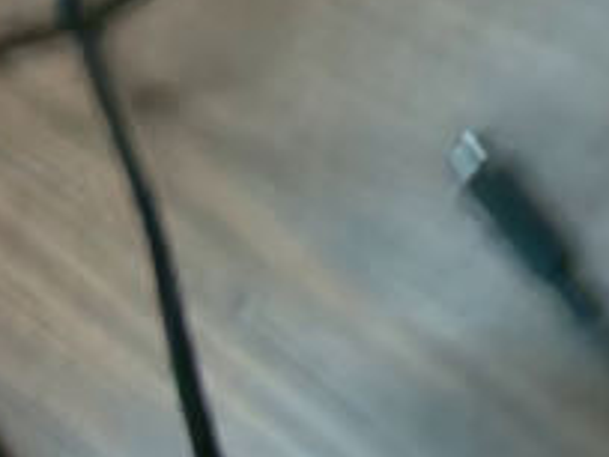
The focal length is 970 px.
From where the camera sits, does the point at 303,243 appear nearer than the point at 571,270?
No

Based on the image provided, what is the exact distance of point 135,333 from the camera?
0.220 metres

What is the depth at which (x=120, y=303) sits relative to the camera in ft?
0.726

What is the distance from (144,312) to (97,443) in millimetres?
34

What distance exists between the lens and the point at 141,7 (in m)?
0.214

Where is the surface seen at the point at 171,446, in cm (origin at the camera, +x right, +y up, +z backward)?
(-2.8, -4.8, -21.9)

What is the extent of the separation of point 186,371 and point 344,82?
72mm

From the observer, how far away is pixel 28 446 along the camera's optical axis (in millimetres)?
235

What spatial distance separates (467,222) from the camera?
0.188 metres

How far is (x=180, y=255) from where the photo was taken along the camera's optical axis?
8.45 inches

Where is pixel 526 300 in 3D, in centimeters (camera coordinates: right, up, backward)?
(4.4, -1.4, -18.4)

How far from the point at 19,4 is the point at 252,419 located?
0.104 meters

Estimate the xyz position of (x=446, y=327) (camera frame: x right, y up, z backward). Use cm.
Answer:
(2.9, -2.0, -19.1)

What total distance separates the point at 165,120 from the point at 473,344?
8.1 cm

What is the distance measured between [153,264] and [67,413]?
42mm

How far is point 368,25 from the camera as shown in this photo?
194 millimetres

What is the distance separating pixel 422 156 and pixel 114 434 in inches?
3.75

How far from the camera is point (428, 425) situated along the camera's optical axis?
19.4 centimetres

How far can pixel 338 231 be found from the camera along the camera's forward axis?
0.199 meters
